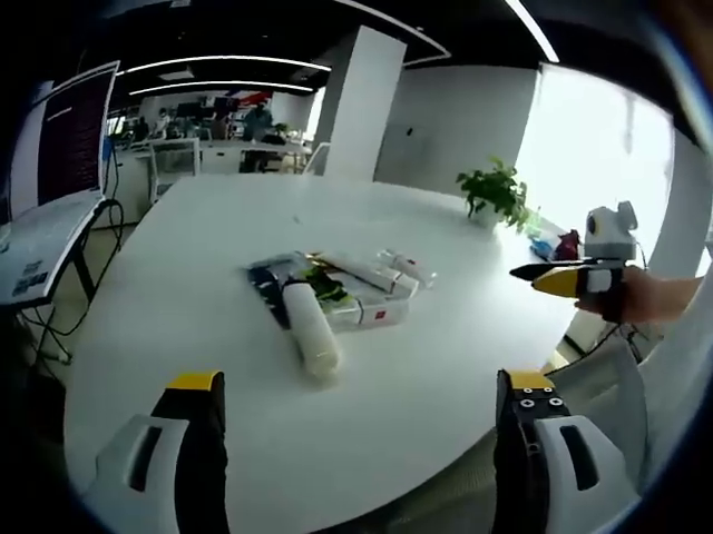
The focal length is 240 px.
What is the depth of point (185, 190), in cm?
63.8
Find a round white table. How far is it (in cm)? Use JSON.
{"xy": [166, 334], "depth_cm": 21.3}
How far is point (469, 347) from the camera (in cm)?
32.1
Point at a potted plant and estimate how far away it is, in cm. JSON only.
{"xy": [497, 191], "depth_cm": 89.6}
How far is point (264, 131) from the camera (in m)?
2.980
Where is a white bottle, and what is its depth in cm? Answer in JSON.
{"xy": [309, 328], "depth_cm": 24.9}
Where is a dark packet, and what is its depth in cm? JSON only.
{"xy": [270, 282], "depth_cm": 35.1}
